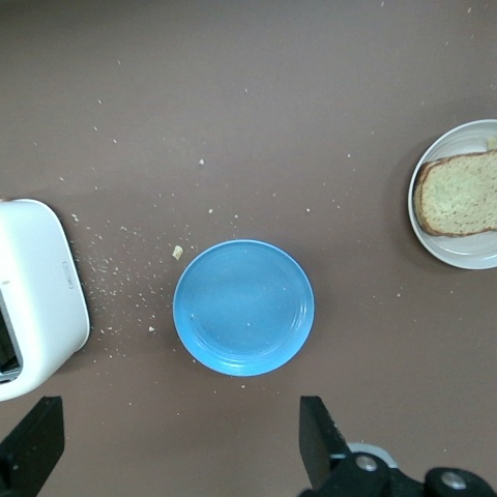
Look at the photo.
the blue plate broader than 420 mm No
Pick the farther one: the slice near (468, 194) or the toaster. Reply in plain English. As for the slice near (468, 194) and the toaster, the farther away is the slice.
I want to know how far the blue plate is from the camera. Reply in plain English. The blue plate has a depth from the camera of 577 mm.
